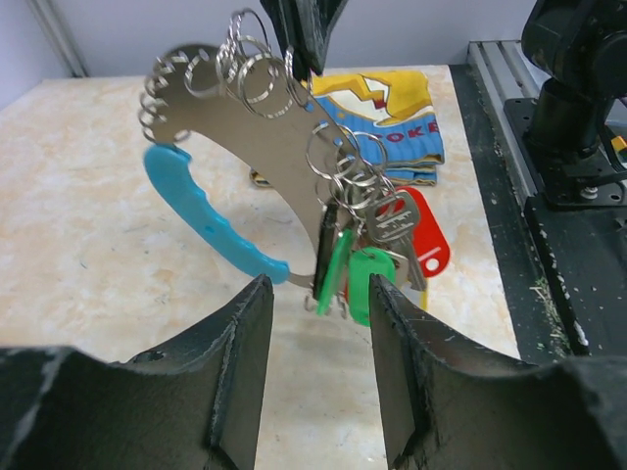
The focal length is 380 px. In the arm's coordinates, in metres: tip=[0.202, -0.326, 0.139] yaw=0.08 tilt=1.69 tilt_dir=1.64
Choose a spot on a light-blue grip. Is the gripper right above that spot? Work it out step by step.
Light-blue grip: pixel (167, 162)
Going straight down, the gripper lands at: (350, 414)
Gap right in the image ≈ -0.068 m
Gap up in the image ≈ 0.055 m
Image right, in the arm's axes = (cos(yaw), sin(yaw)) = (cos(0.08), sin(0.08)) = (0.997, 0.080)
Image up, in the arm's axes = (-sin(yaw), cos(yaw)) = (-0.080, 0.997)
Move = gap right · image right + gap up · image up = -0.068 · (0.997, 0.080) + 0.055 · (-0.080, 0.997) = (-0.072, 0.049) m
Target = tip + move = (0.202, -0.326) + (-0.072, 0.049) = (0.130, -0.277) m
Distance to move = √((-0.072)² + 0.049²) = 0.087 m
Lined up (within 0.02 m)? 0.087 ≥ 0.02, so no
